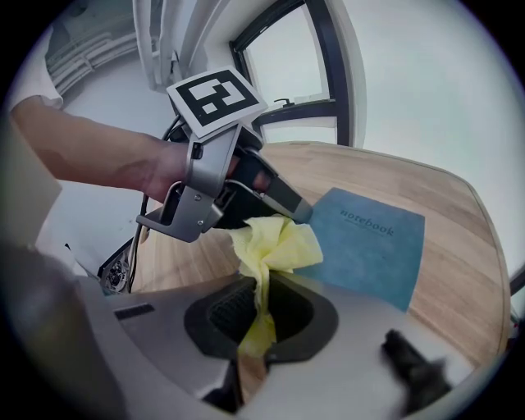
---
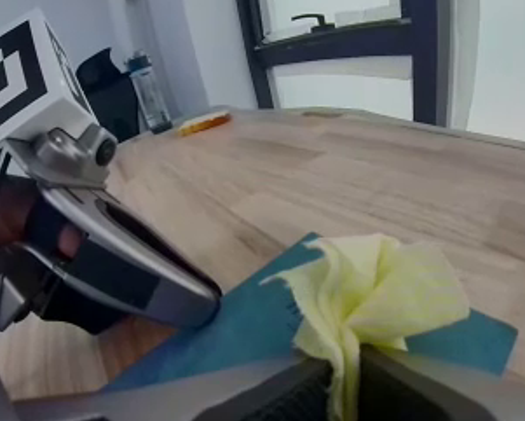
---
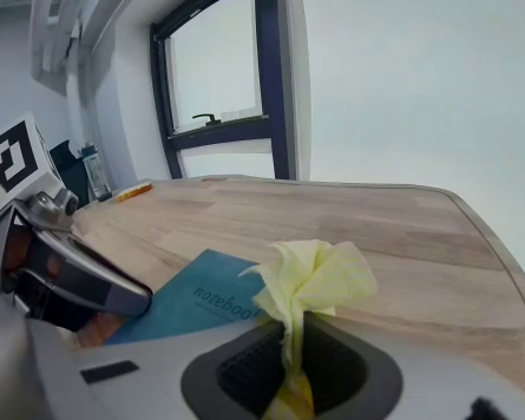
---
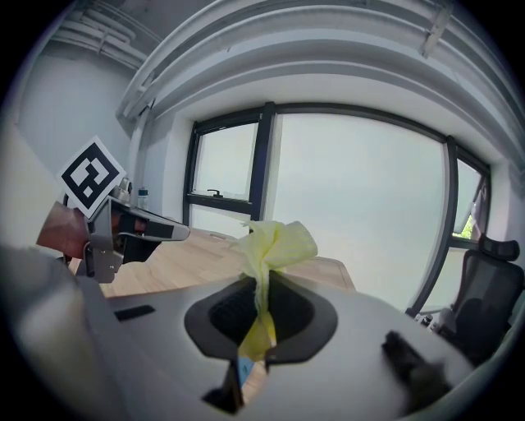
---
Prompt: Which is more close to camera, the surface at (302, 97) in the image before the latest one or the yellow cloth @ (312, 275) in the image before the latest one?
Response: yellow cloth @ (312, 275) in the image before the latest one

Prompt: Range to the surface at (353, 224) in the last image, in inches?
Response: 31.3

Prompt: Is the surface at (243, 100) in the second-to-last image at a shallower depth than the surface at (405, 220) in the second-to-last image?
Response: no

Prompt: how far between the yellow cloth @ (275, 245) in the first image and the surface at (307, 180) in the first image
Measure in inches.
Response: 7.5

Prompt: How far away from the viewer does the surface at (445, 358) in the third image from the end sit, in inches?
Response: 3.6

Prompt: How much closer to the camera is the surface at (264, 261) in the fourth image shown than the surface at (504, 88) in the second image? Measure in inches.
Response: 14.2

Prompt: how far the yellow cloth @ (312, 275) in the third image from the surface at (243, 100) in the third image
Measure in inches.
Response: 39.1

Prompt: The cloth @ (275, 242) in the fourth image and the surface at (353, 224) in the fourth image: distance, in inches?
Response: 37.1

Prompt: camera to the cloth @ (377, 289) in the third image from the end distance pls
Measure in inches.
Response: 3.8

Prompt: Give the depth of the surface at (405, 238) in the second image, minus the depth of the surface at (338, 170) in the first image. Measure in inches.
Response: -3.4

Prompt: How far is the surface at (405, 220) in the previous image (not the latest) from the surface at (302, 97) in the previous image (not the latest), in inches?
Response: 28.7

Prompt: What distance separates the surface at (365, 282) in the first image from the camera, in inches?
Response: 3.2

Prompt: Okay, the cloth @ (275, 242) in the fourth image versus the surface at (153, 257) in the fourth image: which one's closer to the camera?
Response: cloth @ (275, 242) in the fourth image

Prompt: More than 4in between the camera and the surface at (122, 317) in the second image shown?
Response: yes

